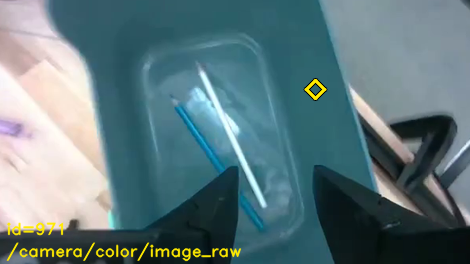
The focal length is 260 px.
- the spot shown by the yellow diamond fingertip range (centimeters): 12.7
